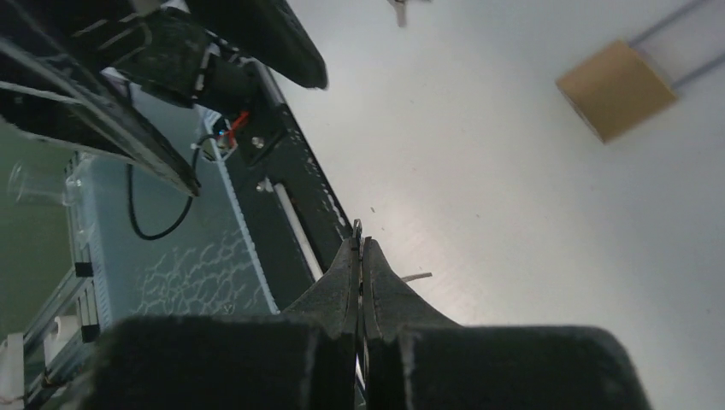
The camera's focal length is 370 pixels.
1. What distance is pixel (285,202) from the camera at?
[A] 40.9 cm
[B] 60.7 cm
A
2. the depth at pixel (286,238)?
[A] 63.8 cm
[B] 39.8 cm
B
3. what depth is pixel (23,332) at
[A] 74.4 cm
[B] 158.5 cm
A
